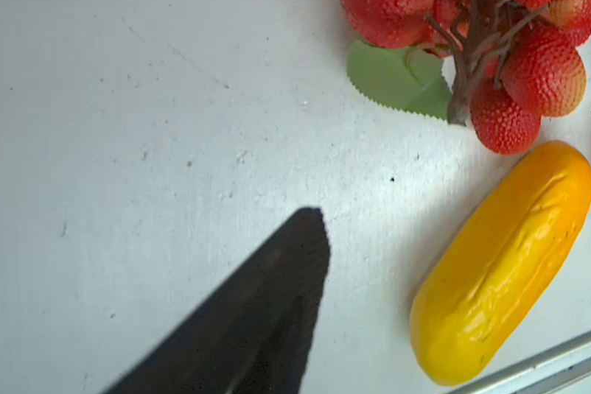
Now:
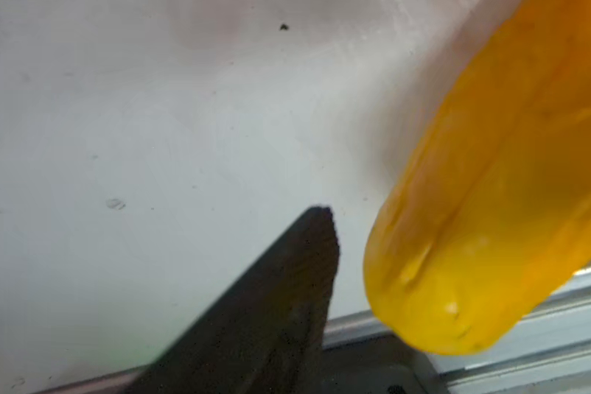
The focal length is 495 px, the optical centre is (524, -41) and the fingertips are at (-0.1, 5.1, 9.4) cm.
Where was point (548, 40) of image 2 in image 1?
[538, 180]
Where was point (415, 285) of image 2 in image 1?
[472, 303]
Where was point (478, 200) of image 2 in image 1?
[507, 253]
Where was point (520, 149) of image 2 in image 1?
[528, 225]
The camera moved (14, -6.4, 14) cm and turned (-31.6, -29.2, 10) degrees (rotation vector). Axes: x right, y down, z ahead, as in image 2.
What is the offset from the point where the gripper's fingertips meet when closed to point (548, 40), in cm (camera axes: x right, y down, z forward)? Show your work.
In image 1: (538, 180)
Lens distortion: small
Corrected for the turn = (538, 180) rotated by (31.6, 29.2, -10) degrees = (830, -130)
Shift in x = 830 - 548 = 282 px
Pixels from centre = 830 - 524 = 306 px
Depth = (focal length * move right - pixels from centre * move ahead) / shift = (495 * 14 - 306 * 14) / 282 = (6930 - 4284) / 282 = 2646 / 282 = 9.4 cm
Right of the camera = (x - centre x) * depth / focal length = (548 - 524) * 9.4 / 495 = 0.5 cm
Down from the camera = (y - centre y) * depth / focal length = (40 - (-41)) * 9.4 / 495 = 1.5 cm
From the fingertips = (right, down, depth) - fingertips = (0.5, 1.5, 9.4) - (-0.1, 5.1, 9.4) = (0.6, -3.6, 0.0) cm
Between the fingers? no
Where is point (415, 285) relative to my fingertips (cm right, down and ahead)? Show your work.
In image 1: (472, 303)
Lens distortion: small
Corrected for the turn = (472, 303) rotated by (31.6, 29.2, -10) degrees = (761, -20)
Shift in x = 761 - 415 = 346 px
Pixels from centre = 761 - 524 = 237 px
Depth = (focal length * move right - pixels from centre * move ahead) / shift = (495 * 14 - 237 * 14) / 346 = (6930 - 3318) / 346 = 3612 / 346 = 10.4 cm
Right of the camera ≈ -2.3 cm
Down from the camera ≈ 6.4 cm
From the fingertips = (right, down, depth) - fingertips = (-2.3, 6.4, 10.4) - (-0.1, 5.1, 9.4) = (-2.2, 1.3, 1.0) cm
Between the fingers? maybe
